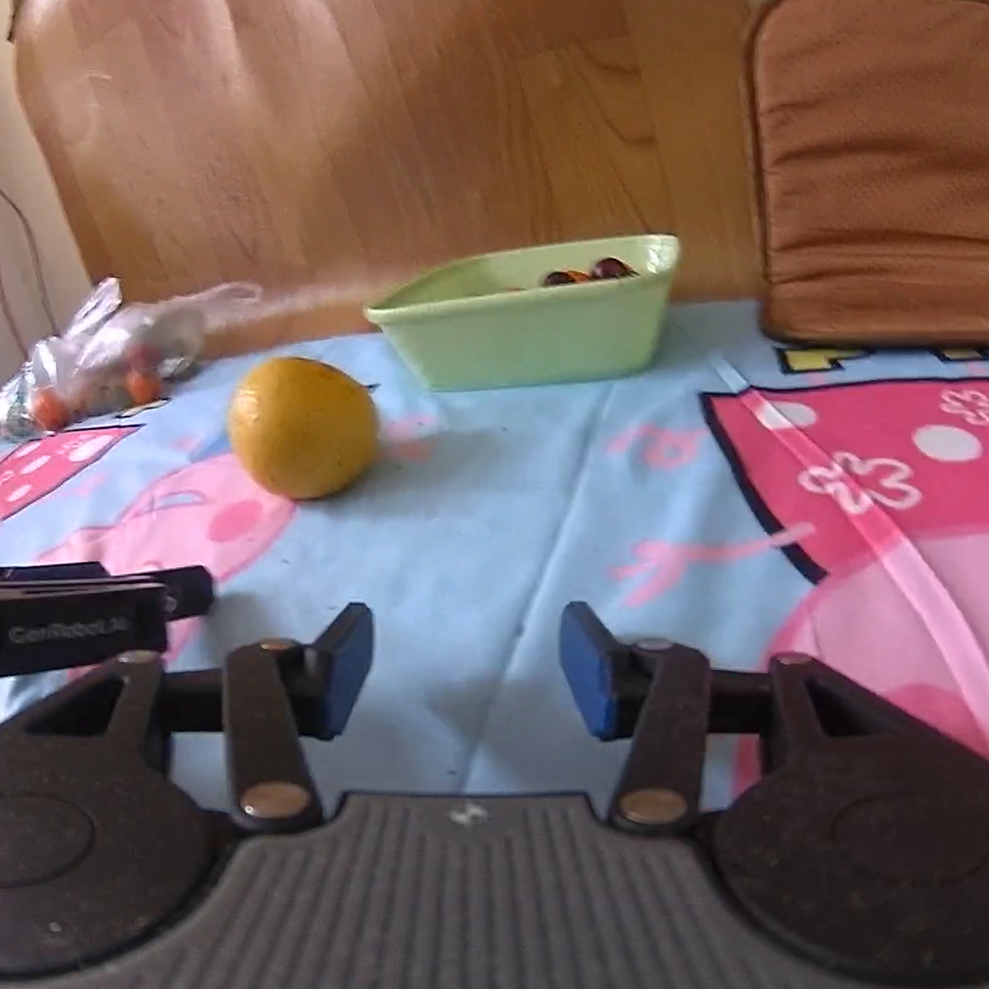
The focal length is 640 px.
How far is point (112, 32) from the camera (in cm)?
47.6
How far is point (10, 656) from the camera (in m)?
0.112
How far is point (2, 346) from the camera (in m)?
0.705
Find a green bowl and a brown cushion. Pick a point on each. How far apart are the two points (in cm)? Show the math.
Green bowl: pixel (458, 324), depth ≈ 31.7 cm
Brown cushion: pixel (957, 158), depth ≈ 30.2 cm
Gap across the image ≈ 37.2 cm
Depth gap = 31.7 − 30.2 = 1.5 cm
Distance = √(gap across the image² + depth gap²) = √(37.2² + 1.5²) = 37.2 cm
